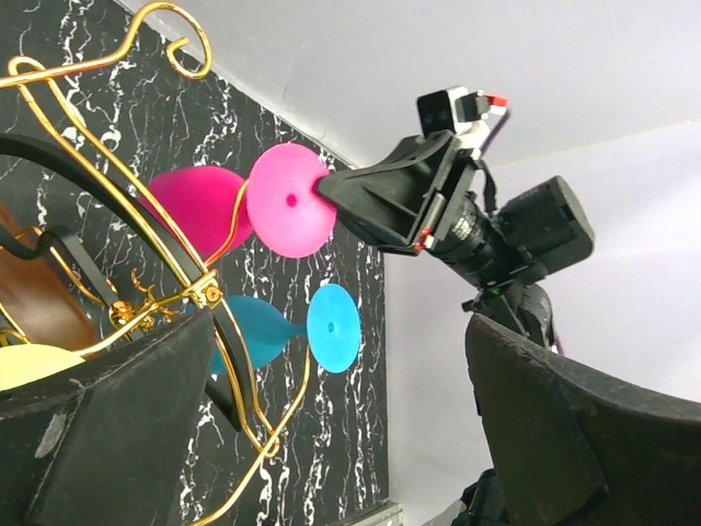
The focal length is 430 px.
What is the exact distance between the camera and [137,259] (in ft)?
1.674

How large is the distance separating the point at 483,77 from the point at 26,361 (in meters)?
0.751

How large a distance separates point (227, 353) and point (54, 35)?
0.450 m

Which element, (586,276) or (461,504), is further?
(586,276)

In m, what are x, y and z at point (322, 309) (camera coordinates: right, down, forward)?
(-0.016, 0.035, 0.348)

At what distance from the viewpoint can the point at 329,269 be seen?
2.756 feet

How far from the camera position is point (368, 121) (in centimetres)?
83.9

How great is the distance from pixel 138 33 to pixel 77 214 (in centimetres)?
26.7

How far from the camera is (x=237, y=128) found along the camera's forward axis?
2.243 ft

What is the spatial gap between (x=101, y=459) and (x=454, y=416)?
908 mm

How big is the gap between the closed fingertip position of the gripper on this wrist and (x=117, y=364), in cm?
7.3

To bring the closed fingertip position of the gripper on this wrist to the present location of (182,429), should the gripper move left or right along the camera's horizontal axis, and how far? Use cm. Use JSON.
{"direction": "left", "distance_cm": 4.4}

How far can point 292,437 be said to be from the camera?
689mm

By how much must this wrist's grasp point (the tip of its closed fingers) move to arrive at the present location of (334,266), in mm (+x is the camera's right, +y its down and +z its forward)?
(-14, -17, 707)

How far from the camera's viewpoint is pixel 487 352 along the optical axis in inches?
4.85

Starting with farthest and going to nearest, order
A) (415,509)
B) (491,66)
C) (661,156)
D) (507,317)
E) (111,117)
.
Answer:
1. (415,509)
2. (661,156)
3. (491,66)
4. (111,117)
5. (507,317)

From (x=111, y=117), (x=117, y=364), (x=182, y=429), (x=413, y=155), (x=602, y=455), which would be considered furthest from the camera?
(x=111, y=117)

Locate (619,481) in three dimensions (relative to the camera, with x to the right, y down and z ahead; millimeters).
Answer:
(42, 33, 65)

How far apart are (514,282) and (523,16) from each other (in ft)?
1.447

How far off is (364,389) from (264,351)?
21.18 inches

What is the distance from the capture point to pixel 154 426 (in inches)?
4.08

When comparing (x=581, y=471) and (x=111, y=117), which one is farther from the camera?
(x=111, y=117)

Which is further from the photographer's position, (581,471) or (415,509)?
(415,509)

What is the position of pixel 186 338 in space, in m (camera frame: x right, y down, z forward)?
(-0.045, 0.021, 0.125)

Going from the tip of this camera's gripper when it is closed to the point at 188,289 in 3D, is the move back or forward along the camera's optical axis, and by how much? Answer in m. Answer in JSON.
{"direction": "forward", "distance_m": 0.075}

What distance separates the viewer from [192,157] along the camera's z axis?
60.0cm

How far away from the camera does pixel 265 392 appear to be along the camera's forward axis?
2.144ft
